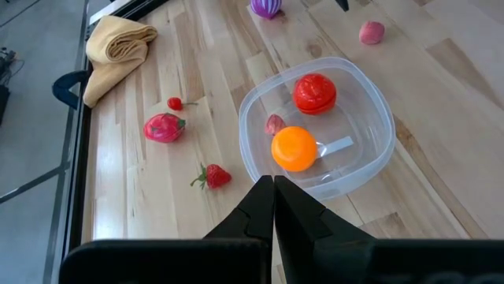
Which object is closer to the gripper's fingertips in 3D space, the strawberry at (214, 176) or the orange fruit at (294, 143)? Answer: orange fruit
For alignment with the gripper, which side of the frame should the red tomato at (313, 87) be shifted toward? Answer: left
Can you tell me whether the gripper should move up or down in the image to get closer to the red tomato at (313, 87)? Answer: up
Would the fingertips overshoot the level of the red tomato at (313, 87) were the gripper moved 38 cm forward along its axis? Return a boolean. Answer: true
